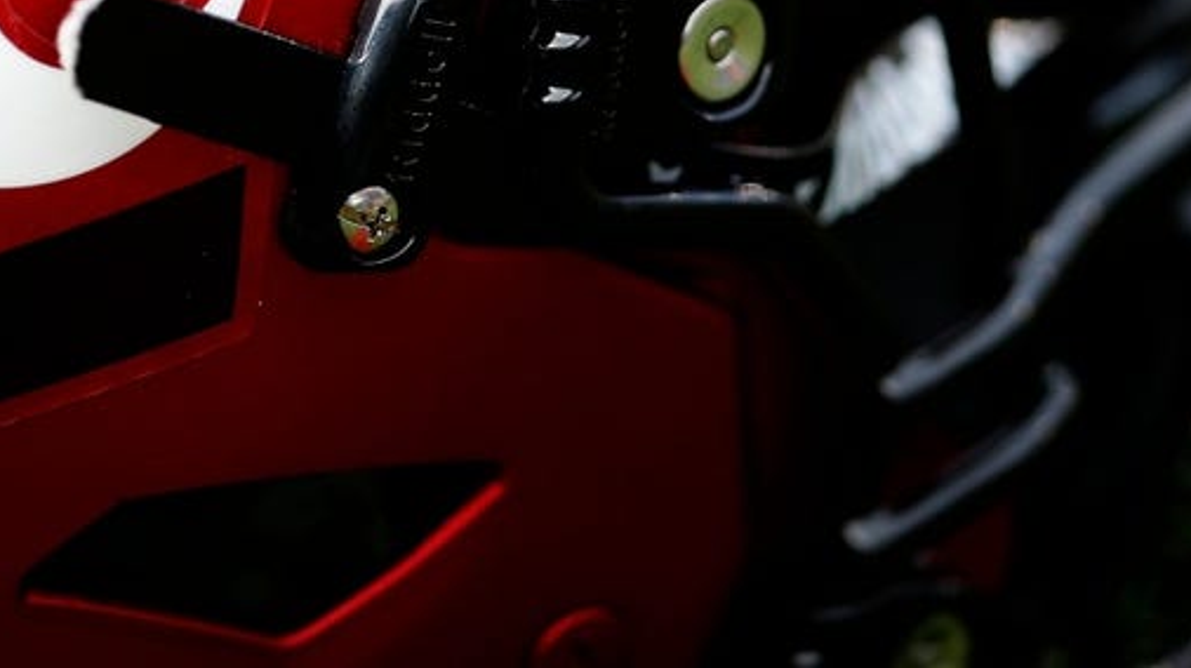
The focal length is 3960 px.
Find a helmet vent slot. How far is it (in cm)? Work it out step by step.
Location: (262, 546)
Edge pixels: (24, 589), (490, 490)
Size in the image = sqrt((490 - 24)^2 + (589 - 490)^2) = 476 px
Real size ≈ 5.5 cm
Distance from the camera = focal length * real size / size in the image = 3960 * 5.5 / 476 = 45.8 cm
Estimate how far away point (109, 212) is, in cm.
41.2
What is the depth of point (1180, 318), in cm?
54.1
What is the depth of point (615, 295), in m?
0.445
